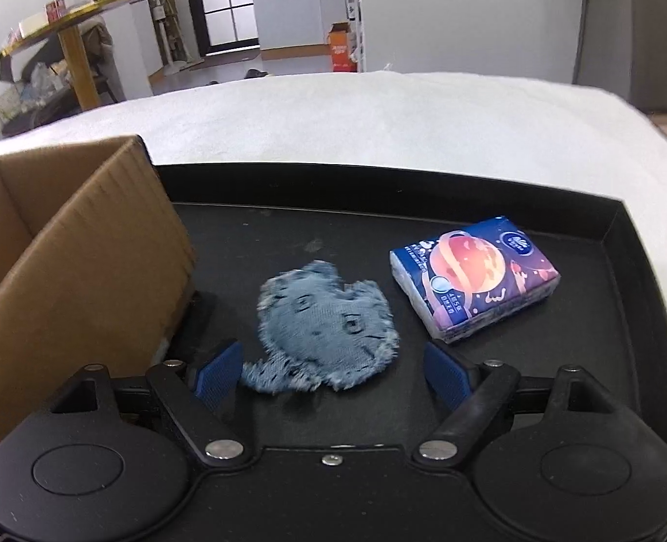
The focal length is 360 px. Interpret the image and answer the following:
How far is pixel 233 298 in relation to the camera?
186 mm

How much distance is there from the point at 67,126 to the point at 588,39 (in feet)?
5.593

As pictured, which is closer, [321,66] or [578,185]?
[578,185]

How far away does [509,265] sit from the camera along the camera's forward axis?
0.155m

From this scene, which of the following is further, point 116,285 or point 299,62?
point 299,62

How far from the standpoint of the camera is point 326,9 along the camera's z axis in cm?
197.5

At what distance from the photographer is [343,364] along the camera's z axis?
0.141 m

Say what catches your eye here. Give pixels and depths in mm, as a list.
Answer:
- box (79, 267): 101 mm
- blue tissue pack (472, 277): 153 mm
- black tray (624, 375): 127 mm

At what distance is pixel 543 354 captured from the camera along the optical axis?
0.144 m

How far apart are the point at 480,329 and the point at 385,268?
0.196 ft

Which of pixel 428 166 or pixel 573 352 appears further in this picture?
pixel 428 166

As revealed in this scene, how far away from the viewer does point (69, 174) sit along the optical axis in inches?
5.99

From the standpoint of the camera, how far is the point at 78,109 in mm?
1124

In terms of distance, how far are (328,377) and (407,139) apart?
250 mm

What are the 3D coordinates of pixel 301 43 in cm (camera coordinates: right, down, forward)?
(-22.5, -161.2, 220.2)

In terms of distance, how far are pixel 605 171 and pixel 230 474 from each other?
35.6 cm

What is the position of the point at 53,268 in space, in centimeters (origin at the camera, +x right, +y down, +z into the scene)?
(-8.9, 0.0, 9.1)

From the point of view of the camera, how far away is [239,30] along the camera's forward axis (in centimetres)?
251.1
